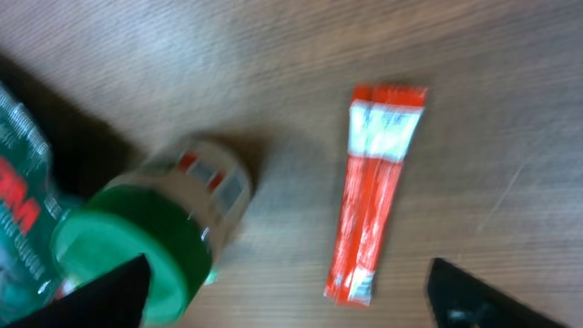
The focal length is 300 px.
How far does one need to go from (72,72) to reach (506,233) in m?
0.28

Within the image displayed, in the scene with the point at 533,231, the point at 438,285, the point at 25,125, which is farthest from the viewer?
the point at 25,125

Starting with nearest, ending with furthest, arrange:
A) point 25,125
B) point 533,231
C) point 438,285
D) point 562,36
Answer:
1. point 438,285
2. point 562,36
3. point 533,231
4. point 25,125

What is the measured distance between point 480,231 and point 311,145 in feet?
0.36

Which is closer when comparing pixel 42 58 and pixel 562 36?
pixel 562 36

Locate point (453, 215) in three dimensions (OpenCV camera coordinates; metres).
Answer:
(0.094, 0.030, 0.168)

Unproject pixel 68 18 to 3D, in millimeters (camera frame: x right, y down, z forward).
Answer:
(-131, -86, 174)

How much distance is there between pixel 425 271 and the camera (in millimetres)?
190

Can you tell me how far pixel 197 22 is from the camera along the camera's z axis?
0.513 feet

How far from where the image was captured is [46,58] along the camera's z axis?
19.1cm

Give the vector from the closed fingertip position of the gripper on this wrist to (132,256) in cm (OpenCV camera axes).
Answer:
(-6.3, 0.3, 2.5)

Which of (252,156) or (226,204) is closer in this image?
(226,204)

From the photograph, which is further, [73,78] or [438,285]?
[73,78]

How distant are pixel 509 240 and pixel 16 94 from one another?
0.34 meters

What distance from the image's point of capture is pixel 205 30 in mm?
157

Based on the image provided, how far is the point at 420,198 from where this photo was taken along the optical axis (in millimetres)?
168

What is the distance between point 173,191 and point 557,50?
175 millimetres

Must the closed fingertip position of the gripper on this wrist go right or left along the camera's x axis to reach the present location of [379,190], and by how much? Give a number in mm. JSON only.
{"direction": "right", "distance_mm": 50}

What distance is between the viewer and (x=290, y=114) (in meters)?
0.17

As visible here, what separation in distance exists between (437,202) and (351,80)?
8.5cm

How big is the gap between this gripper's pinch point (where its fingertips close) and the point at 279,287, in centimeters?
15.1

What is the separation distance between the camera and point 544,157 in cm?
14.3

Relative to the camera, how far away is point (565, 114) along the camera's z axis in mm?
133

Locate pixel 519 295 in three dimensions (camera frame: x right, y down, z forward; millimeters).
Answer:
(143, 82, 181)

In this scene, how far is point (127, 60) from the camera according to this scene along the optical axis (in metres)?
0.18

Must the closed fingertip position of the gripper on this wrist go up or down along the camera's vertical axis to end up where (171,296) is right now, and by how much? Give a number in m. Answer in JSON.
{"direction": "down", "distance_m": 0.022}

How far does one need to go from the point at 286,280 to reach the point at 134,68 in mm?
180
